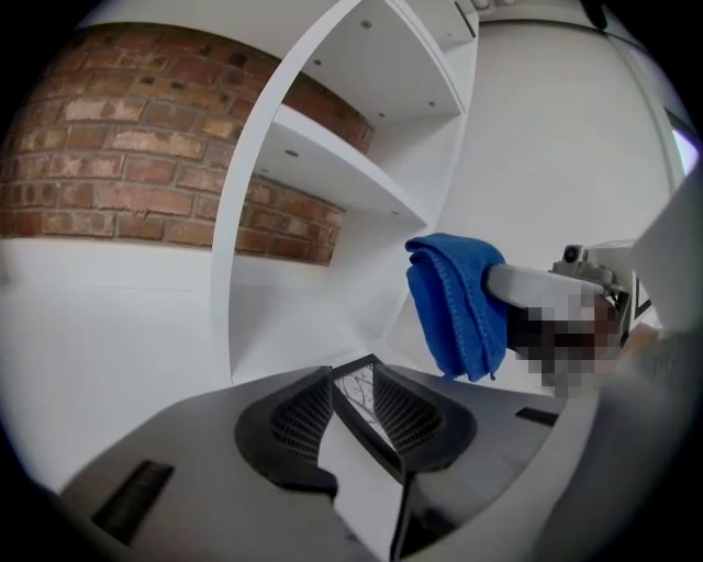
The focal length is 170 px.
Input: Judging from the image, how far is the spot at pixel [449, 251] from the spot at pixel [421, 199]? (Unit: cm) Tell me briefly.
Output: Roughly 22.1 cm.
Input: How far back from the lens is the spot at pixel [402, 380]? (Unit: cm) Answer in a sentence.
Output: The depth is 7.6 cm.
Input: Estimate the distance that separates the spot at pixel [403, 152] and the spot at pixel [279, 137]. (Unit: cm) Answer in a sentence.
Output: It comes to 30.0 cm.
